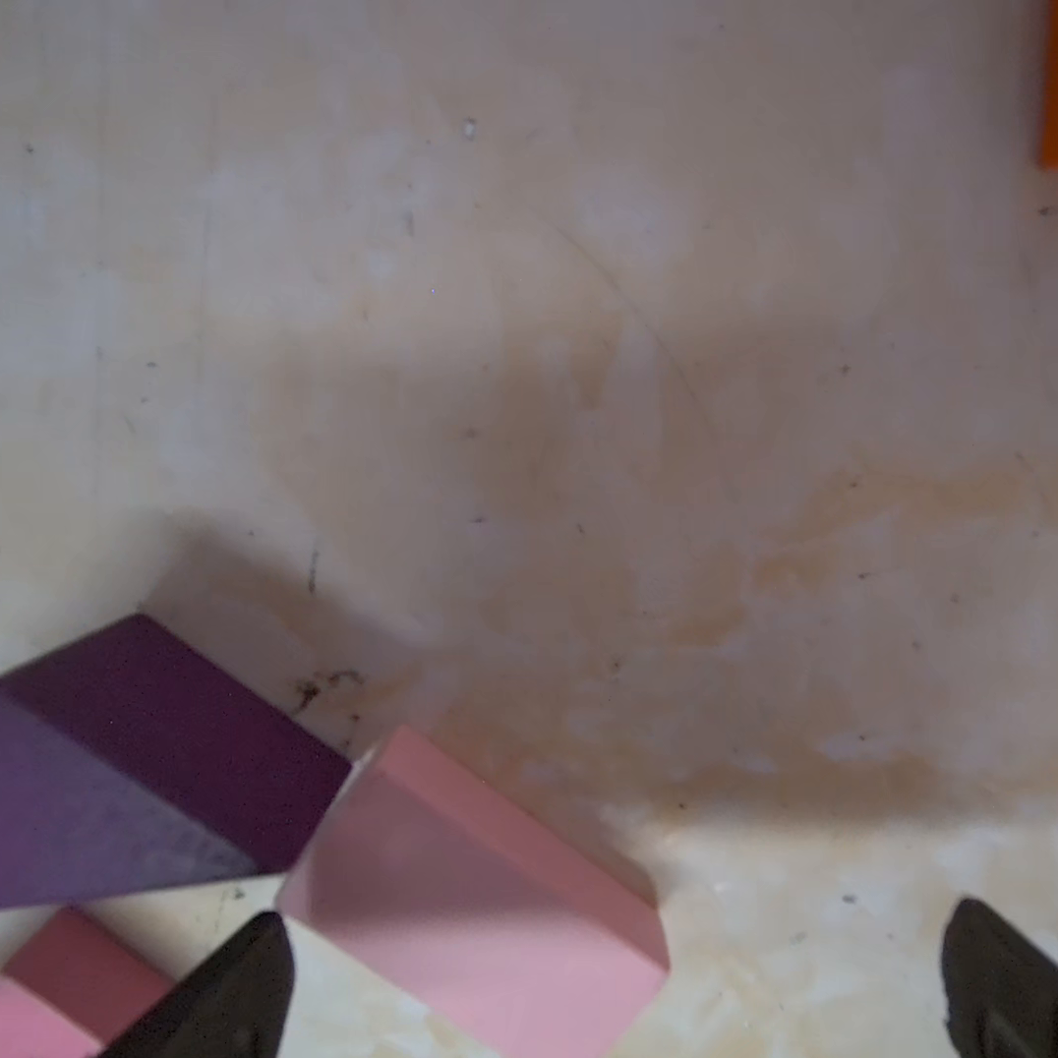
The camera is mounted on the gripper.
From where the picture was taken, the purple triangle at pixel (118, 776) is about 8.5 centimeters away.
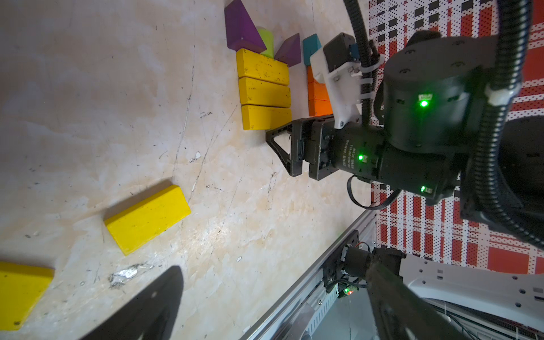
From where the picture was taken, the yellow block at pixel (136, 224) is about 16.2 centimeters away.
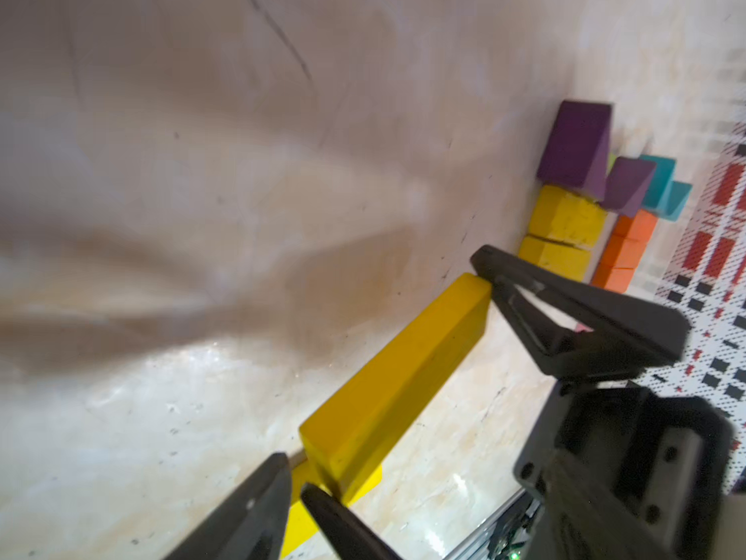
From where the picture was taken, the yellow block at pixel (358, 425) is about 9.9 centimeters away.
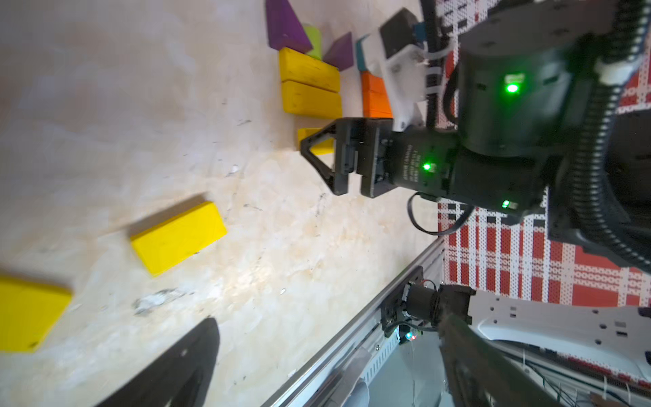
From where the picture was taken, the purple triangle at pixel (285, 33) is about 22.9 centimeters away.
